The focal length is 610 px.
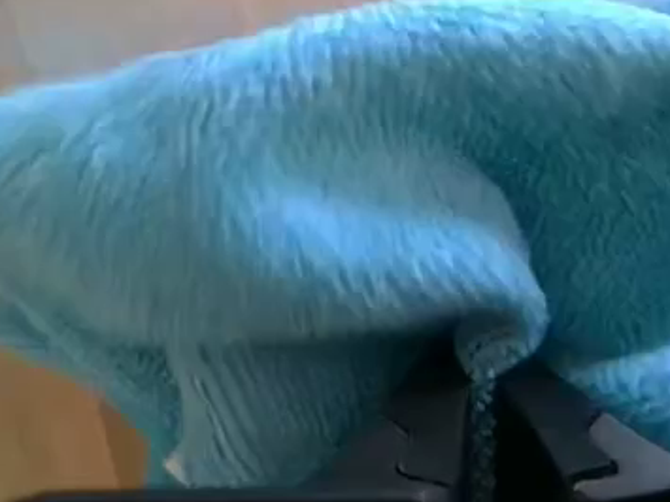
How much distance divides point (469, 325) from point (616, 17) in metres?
0.048

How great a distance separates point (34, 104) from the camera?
0.332ft

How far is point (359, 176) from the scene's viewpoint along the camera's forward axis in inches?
3.49

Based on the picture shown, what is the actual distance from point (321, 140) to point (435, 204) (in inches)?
0.73

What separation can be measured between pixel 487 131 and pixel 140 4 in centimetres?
10.5

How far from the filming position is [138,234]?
0.301 ft

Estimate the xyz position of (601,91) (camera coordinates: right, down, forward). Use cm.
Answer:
(3.7, -2.2, 8.2)

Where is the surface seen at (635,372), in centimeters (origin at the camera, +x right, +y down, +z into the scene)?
(4.3, 1.8, 8.3)

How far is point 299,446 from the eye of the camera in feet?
0.312

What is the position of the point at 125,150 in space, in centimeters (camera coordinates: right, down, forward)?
(-3.0, -1.4, 9.2)

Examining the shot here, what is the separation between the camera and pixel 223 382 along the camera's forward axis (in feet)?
0.313

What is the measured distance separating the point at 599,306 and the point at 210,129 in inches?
2.51

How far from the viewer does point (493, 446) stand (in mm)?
84

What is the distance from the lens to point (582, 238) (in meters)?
0.090

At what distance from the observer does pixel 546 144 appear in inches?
3.40

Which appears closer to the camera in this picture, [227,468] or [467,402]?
[467,402]

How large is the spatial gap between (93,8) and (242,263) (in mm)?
102

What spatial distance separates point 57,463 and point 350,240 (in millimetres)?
127

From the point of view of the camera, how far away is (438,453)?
0.063 metres
